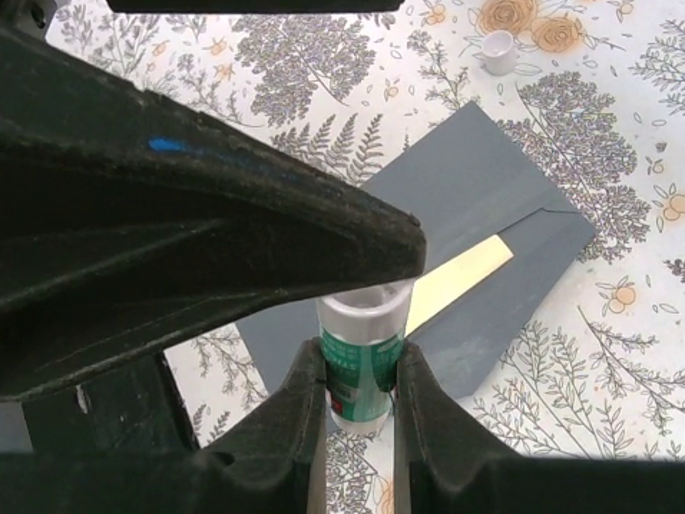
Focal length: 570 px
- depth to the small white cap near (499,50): 36.3cm
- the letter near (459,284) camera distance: 33.4cm
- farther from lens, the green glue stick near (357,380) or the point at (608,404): the point at (608,404)
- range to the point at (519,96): 36.4cm
